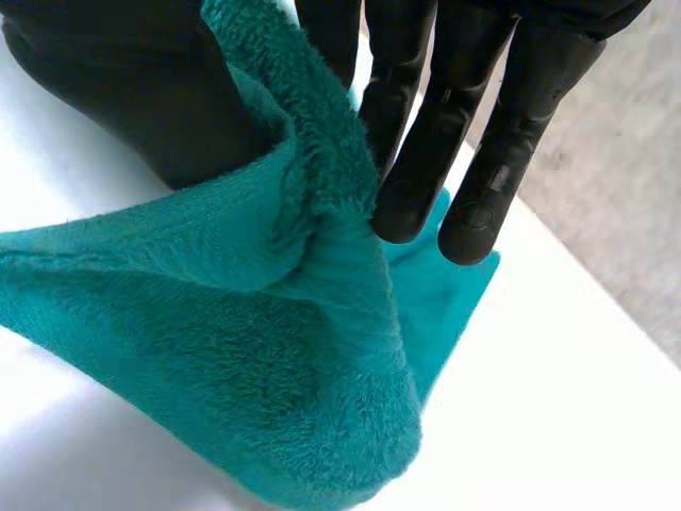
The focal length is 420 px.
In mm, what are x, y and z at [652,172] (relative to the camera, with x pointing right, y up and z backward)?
(379, 95, -498)

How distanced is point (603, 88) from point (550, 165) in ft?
0.350

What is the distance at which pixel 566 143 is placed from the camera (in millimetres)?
546

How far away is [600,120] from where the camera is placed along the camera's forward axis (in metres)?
0.518

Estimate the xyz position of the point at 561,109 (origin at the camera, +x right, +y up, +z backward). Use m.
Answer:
(0.292, 0.186, -0.541)

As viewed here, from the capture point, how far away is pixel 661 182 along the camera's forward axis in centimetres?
49.5

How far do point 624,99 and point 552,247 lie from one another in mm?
194

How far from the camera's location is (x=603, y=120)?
0.516m

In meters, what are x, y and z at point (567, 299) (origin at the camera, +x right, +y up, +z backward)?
(0.258, -0.053, -0.466)

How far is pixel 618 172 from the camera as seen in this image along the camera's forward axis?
51.9cm

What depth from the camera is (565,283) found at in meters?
0.491

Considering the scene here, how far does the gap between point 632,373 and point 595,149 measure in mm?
274

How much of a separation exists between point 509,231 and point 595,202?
14.5 centimetres

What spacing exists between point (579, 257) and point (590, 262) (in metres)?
0.014

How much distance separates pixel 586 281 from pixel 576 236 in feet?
0.222

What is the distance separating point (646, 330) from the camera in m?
0.539

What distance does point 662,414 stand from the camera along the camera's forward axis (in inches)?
16.39

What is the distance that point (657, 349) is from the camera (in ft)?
1.725
